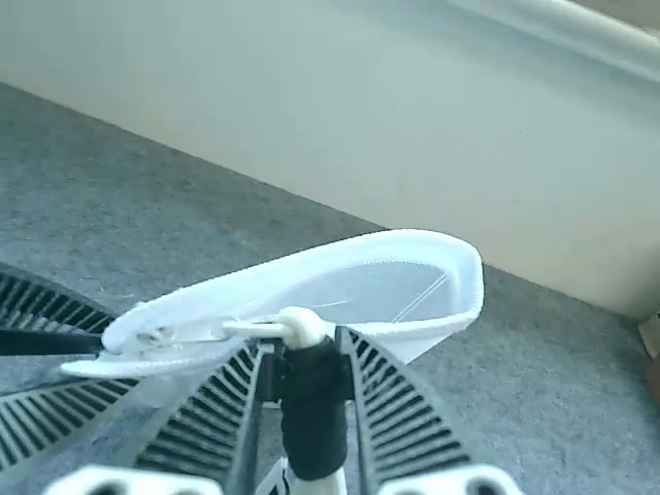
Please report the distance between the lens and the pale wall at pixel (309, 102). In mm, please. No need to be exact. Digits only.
481

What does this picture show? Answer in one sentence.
A gripper with black ribbed fingers is at a white mesh pouch-like item with an open top, above a grey floor beside a pale wall.

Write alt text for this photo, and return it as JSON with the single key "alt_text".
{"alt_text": "Black ribbed gripper fingers at an open white mesh pouch-like item, with a grey floor and a pale wall behind"}

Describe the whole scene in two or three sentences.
A white, partly see-through mesh item with thick edges hangs open in the middle of the view, with black ribbed gripper fingers in front of it and more ribbed fingers at the left. Behind it are a grey, carpet-like floor and a pale wall. Part of a brownish object shows at the right edge.

